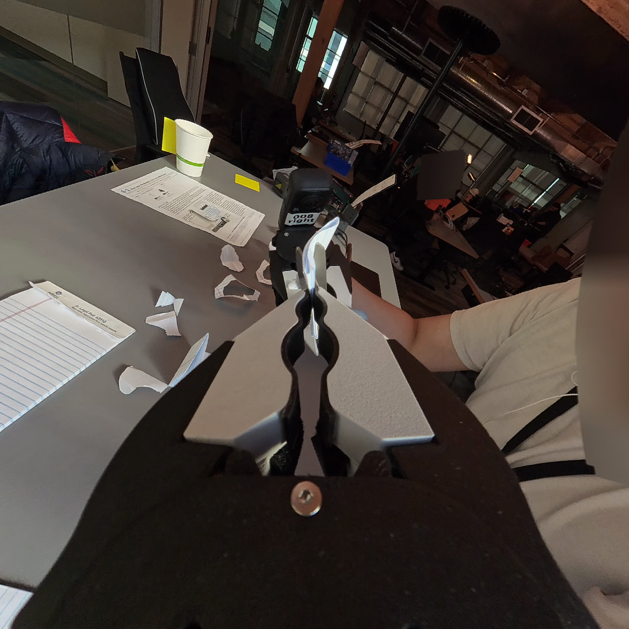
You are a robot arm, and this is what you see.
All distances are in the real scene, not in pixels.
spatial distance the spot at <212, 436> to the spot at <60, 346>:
0.4 m.
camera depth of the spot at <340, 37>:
4.9 m.
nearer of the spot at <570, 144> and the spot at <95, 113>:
The spot at <95, 113>.
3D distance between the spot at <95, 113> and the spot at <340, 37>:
4.7 m.
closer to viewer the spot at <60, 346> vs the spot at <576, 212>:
The spot at <60, 346>.
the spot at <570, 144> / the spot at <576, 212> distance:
1.2 m.
